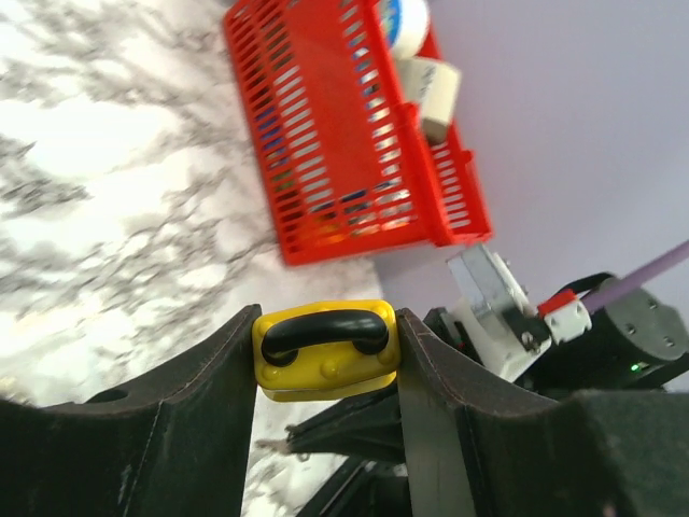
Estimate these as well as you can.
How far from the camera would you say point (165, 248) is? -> 0.423 metres.
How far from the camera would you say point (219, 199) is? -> 0.509 metres.
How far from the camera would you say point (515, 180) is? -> 0.750 metres.
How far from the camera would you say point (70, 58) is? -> 0.385 metres.
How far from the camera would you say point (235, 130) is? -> 0.574 metres.
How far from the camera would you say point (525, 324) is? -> 0.208 metres.
